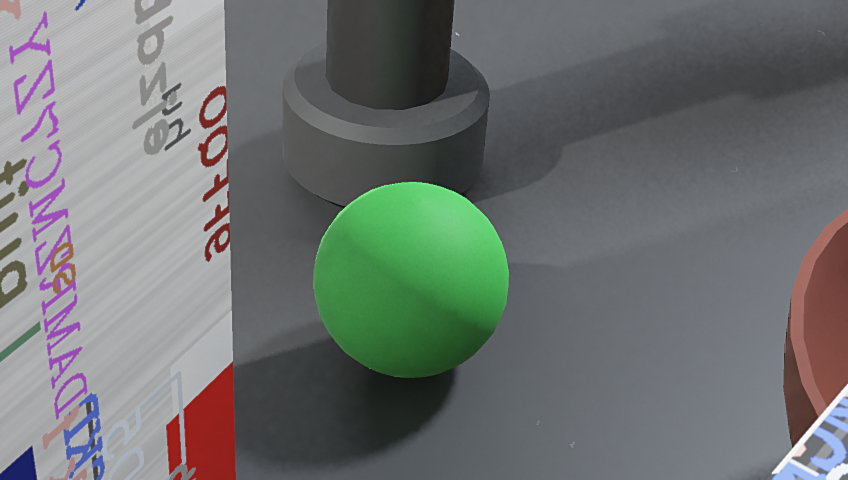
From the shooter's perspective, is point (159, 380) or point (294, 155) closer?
point (159, 380)

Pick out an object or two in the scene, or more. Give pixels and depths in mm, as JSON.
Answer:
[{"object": "ball", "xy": [411, 279], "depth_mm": 392}]

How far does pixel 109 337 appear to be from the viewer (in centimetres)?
30.8

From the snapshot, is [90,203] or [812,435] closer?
[812,435]

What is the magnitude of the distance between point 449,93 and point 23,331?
0.239 meters

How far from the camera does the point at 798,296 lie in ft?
1.135

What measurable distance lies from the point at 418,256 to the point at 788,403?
108mm

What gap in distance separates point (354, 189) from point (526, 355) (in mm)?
87

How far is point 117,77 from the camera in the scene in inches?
10.97

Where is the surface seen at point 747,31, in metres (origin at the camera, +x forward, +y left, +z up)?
(0.615, -0.138, 0.089)

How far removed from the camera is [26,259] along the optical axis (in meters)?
0.273

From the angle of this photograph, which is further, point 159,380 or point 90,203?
point 159,380

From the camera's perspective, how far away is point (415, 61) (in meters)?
0.473

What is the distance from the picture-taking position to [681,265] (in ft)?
1.578

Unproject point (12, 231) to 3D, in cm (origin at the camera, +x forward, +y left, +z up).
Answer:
(26.6, 7.6, 0.2)

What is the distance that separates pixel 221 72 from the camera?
31.2 cm

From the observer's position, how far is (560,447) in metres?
0.410

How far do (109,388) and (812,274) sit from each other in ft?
0.562
